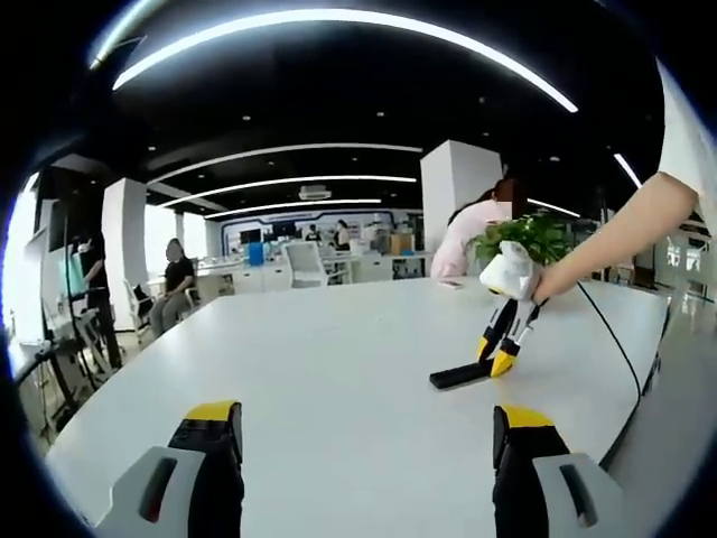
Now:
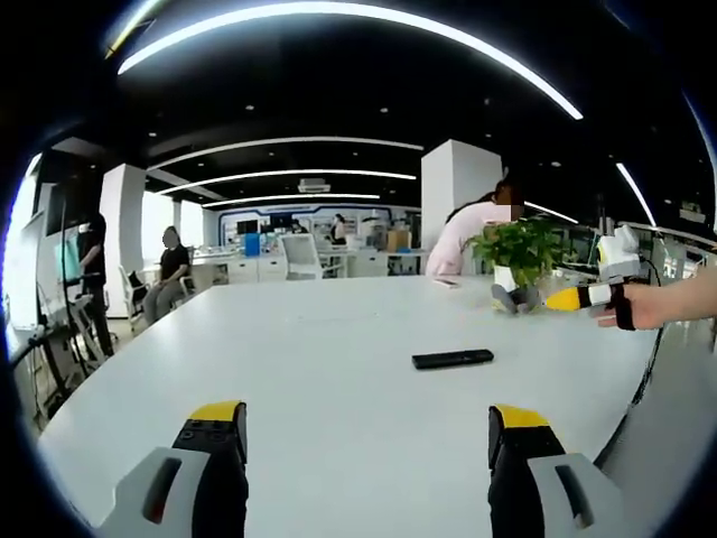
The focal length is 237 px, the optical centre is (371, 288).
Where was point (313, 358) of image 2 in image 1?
[318, 365]
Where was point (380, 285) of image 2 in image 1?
[384, 289]
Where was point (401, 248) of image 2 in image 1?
[405, 251]
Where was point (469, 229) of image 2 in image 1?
[472, 229]
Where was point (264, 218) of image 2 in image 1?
[267, 226]
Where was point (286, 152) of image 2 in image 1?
[285, 161]
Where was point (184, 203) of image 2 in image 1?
[186, 215]
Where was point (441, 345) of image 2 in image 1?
[447, 348]
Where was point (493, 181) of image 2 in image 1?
[493, 179]
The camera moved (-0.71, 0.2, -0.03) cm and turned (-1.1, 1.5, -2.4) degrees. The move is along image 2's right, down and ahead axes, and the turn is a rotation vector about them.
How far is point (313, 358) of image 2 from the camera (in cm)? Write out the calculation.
Match in image 1: (318, 365)
Lens distortion: small
Without the rotation = (318, 365) rotated by (1.1, -1.5, 2.4) degrees = (309, 358)
Parallax in x = 309 - 313 = -4 px, too small to triangulate
Depth by eye ≈ 41.7 cm
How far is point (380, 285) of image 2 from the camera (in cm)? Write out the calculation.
Match in image 1: (384, 289)
Lens distortion: small
Without the rotation = (384, 289) rotated by (1.1, -1.5, 2.4) degrees = (378, 285)
Parallax in x = 378 - 380 = -2 px, too small to triangulate
Depth by eye ≈ 103.3 cm
